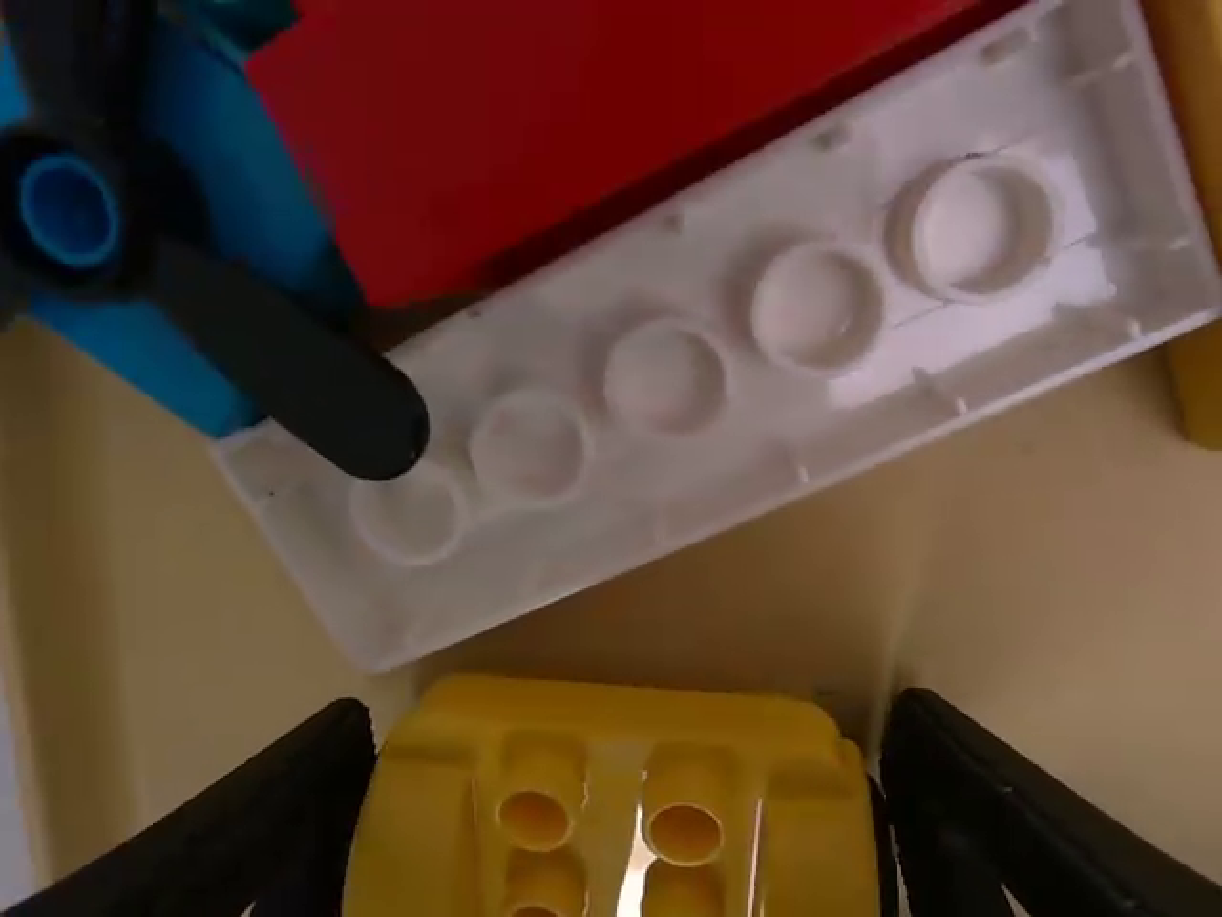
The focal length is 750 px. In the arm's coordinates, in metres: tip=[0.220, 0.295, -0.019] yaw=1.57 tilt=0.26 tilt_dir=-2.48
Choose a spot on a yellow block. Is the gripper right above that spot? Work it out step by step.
Yellow block: pixel (610, 824)
Going straight down, the gripper lands at: (631, 736)
Error right in the picture ≈ 0.000 m
Error up in the picture ≈ -0.001 m
Picture right, in the arm's axes = (cos(yaw), sin(yaw)) = (cos(1.57), sin(1.57)) = (0.001, 1.000)
Picture up, in the arm's axes = (-sin(yaw), cos(yaw)) = (-1.000, 0.001)
Move = error right · picture right + error up · picture up = 0.000 · (0.001, 1.000) + (-0.001) · (-1.000, 0.001) = (0.001, 0.000) m
Target = tip + move = (0.220, 0.295) + (0.001, 0.000) = (0.221, 0.295) m
Length of the move = √(0.001² + 0.000²) = 0.001 m
Lined up (within 0.02 m)? 0.001 < 0.02, so yes
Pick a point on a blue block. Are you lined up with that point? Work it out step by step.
Blue block: pixel (230, 153)
Going straight down, the gripper lands at: (631, 736)
Error right in the picture ≈ -0.033 m
Error up in the picture ≈ 0.068 m
Picture right, in the arm's axes = (cos(yaw), sin(yaw)) = (cos(1.57), sin(1.57)) = (0.001, 1.000)
Picture up, in the arm's axes = (-sin(yaw), cos(yaw)) = (-1.000, 0.001)
Move = error right · picture right + error up · picture up = -0.033 · (0.001, 1.000) + 0.068 · (-1.000, 0.001) = (-0.068, -0.033) m
Target = tip + move = (0.220, 0.295) + (-0.068, -0.033) = (0.152, 0.262) m
Length of the move = √((-0.068)² + (-0.033)²) = 0.076 m
Lined up (within 0.02 m)? 0.076 ≥ 0.02, so no
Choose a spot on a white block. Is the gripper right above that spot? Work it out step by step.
White block: pixel (707, 365)
Going straight down, the gripper lands at: (631, 736)
Error right in the picture ≈ 0.010 m
Error up in the picture ≈ 0.048 m
Picture right, in the arm's axes = (cos(yaw), sin(yaw)) = (cos(1.57), sin(1.57)) = (0.001, 1.000)
Picture up, in the arm's axes = (-sin(yaw), cos(yaw)) = (-1.000, 0.001)
Move = error right · picture right + error up · picture up = 0.010 · (0.001, 1.000) + 0.048 · (-1.000, 0.001) = (-0.048, 0.010) m
Target = tip + move = (0.220, 0.295) + (-0.048, 0.010) = (0.172, 0.305) m
Length of the move = √((-0.048)² + 0.010²) = 0.049 m
Lined up (within 0.02 m)? 0.049 ≥ 0.02, so no
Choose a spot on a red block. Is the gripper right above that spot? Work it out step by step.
Red block: pixel (573, 113)
Going straight down, the gripper lands at: (631, 736)
Error right in the picture ≈ 0.001 m
Error up in the picture ≈ 0.068 m
Picture right, in the arm's axes = (cos(yaw), sin(yaw)) = (cos(1.57), sin(1.57)) = (0.001, 1.000)
Picture up, in the arm's axes = (-sin(yaw), cos(yaw)) = (-1.000, 0.001)
Move = error right · picture right + error up · picture up = 0.001 · (0.001, 1.000) + 0.068 · (-1.000, 0.001) = (-0.068, 0.001) m
Target = tip + move = (0.220, 0.295) + (-0.068, 0.001) = (0.152, 0.296) m
Length of the move = √((-0.068)² + 0.001²) = 0.068 m
Lined up (within 0.02 m)? 0.068 ≥ 0.02, so no
